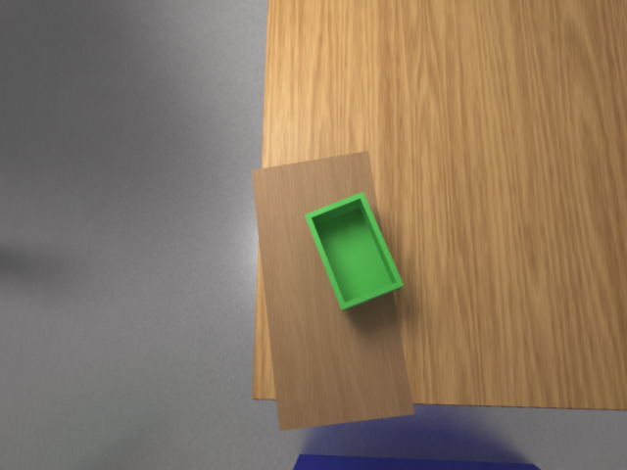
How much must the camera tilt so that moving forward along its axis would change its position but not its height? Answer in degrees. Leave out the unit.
77
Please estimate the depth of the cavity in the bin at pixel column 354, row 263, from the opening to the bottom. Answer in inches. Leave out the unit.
2.2
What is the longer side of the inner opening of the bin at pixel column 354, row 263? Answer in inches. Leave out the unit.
5.6
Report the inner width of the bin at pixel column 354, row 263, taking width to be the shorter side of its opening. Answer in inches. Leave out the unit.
3.3
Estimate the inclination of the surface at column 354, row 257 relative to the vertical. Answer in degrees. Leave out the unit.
90
